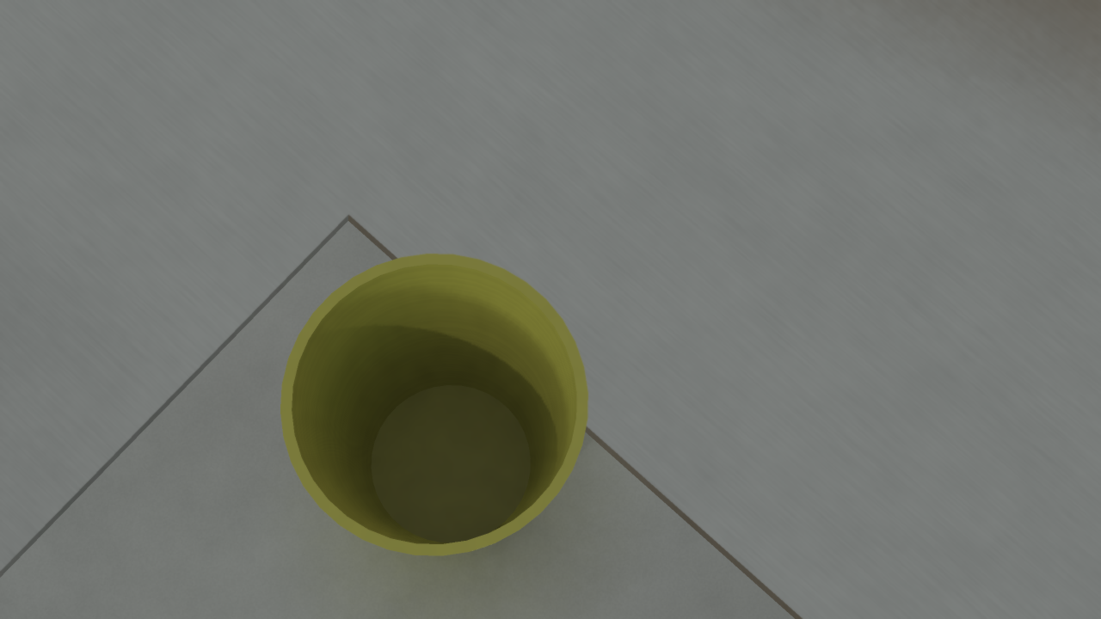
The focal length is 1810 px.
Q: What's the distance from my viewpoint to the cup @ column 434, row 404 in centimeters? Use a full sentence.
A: In this image, the depth of the cup @ column 434, row 404 is roughly 58 centimetres.
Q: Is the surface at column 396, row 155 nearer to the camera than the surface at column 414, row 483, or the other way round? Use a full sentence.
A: Weighing the surface at column 414, row 483 against the surface at column 396, row 155 for camera distance, the nearer is the surface at column 414, row 483.
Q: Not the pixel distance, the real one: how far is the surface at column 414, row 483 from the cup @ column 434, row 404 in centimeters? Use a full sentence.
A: The estimated distance from the cup @ column 434, row 404 to the surface at column 414, row 483 is 3 centimetres.
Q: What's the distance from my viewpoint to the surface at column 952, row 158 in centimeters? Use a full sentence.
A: Measured from the camera, the surface at column 952, row 158 is 152 centimetres away.
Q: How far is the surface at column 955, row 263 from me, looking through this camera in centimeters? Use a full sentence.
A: By my estimate, the surface at column 955, row 263 is 150 centimetres from the camera.
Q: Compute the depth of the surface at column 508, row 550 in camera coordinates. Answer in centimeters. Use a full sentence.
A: In this image, the depth of the surface at column 508, row 550 is roughly 57 centimetres.
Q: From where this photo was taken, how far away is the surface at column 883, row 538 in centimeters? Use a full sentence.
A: Relative to the camera, the surface at column 883, row 538 sits at a depth of 144 centimetres.
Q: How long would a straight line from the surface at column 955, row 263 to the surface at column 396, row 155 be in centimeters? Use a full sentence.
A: From the surface at column 955, row 263 to the surface at column 396, row 155 it is 47 centimetres.
